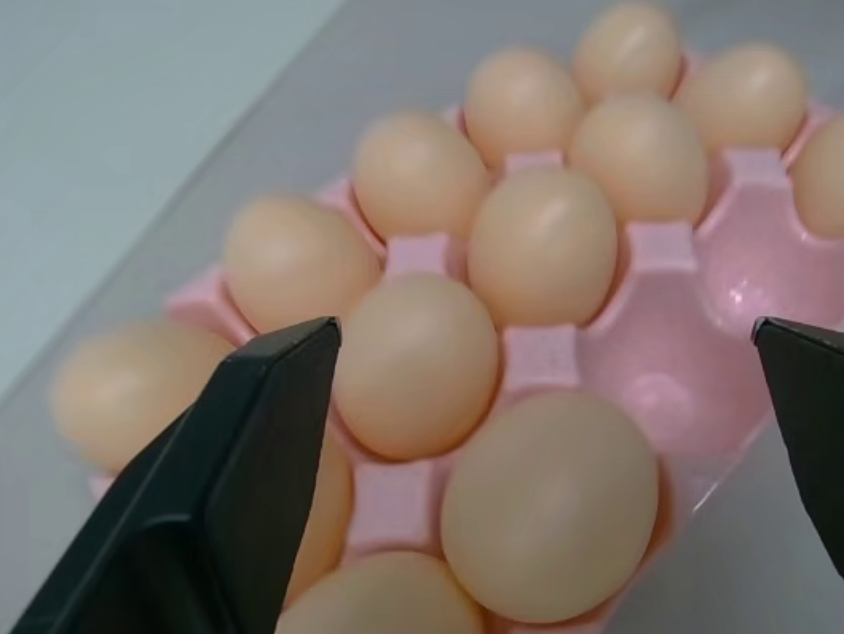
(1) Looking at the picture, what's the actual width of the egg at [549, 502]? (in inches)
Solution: 1.5 inches
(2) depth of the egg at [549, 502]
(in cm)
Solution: Close to 10.7 centimeters.
